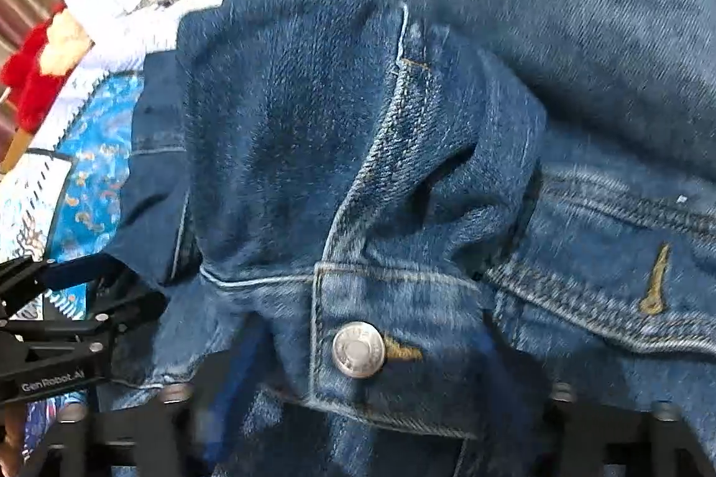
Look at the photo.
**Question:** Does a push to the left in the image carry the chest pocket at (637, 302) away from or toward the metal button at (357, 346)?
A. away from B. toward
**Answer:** B

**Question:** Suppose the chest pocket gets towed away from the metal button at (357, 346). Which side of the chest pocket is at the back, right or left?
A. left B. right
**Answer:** A

